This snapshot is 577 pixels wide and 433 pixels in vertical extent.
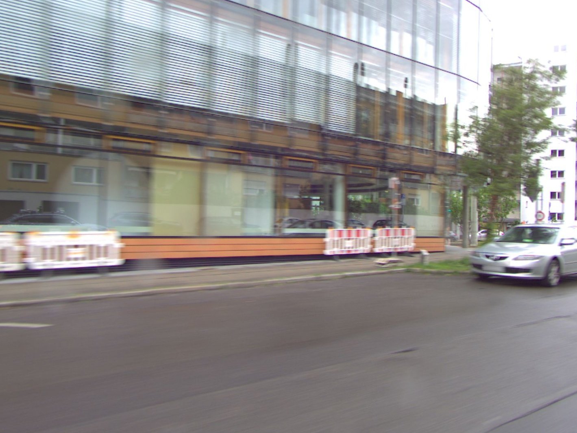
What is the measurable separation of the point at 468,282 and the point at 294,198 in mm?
17885

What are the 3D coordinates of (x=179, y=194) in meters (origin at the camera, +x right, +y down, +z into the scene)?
(-3.12, -0.60, 11.21)

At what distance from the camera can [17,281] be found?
883cm

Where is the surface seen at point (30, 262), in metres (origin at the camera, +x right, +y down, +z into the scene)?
(-5.88, 1.00, 8.78)

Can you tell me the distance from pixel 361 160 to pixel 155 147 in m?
7.50

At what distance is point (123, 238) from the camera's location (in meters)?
10.5

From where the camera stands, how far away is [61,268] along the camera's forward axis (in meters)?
9.28

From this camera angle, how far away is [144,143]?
33.9 feet

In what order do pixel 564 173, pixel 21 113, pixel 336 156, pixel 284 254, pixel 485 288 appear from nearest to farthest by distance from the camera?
pixel 21 113, pixel 485 288, pixel 284 254, pixel 336 156, pixel 564 173

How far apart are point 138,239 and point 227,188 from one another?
9.80ft

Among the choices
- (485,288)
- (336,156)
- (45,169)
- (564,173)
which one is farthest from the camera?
(564,173)

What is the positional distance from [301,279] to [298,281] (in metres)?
0.32

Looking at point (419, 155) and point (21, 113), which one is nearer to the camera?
point (21, 113)

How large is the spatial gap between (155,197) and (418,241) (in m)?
10.7

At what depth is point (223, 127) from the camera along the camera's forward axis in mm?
11635

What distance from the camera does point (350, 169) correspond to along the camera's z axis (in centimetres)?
1440

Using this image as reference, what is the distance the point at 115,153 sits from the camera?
997cm

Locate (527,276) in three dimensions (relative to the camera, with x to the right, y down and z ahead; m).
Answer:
(5.38, 1.30, 9.43)

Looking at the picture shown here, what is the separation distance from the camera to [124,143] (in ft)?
33.1

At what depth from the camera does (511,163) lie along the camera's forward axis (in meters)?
11.6

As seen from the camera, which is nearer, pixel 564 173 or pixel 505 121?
pixel 505 121

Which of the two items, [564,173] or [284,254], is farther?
[564,173]

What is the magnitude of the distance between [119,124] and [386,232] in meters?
9.74
